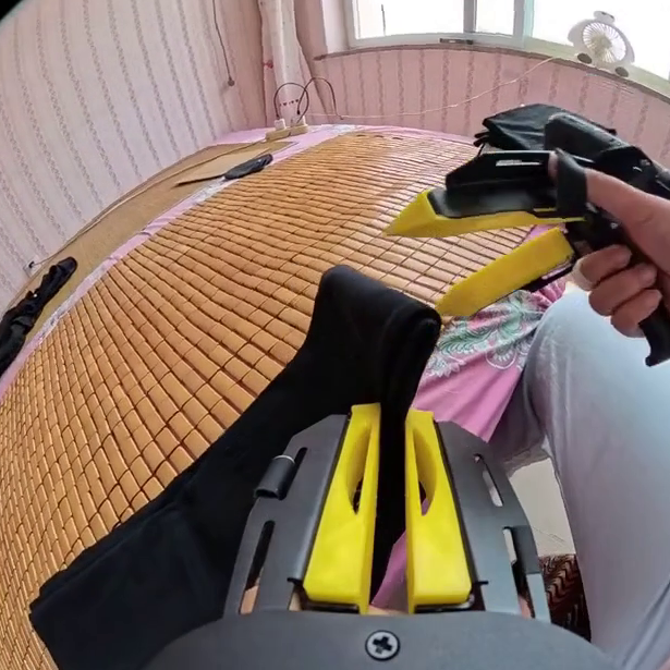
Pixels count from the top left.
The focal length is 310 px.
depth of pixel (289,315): 44.9 cm
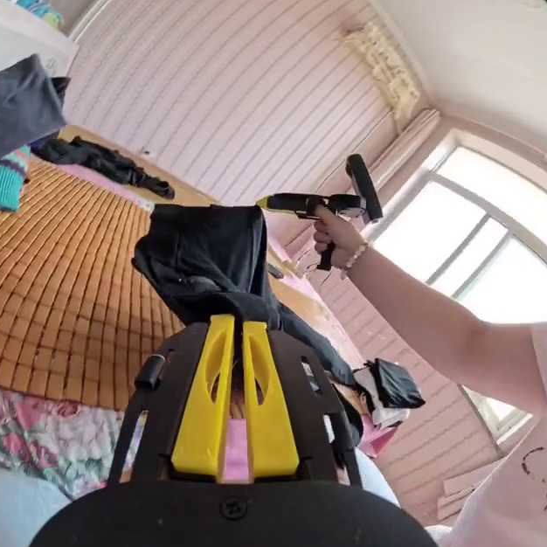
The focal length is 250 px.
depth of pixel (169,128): 173.7 cm
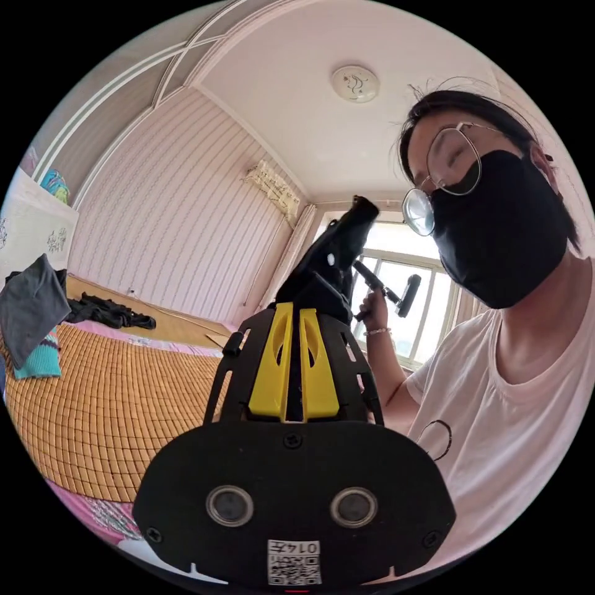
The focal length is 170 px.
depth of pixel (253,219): 244.4 cm
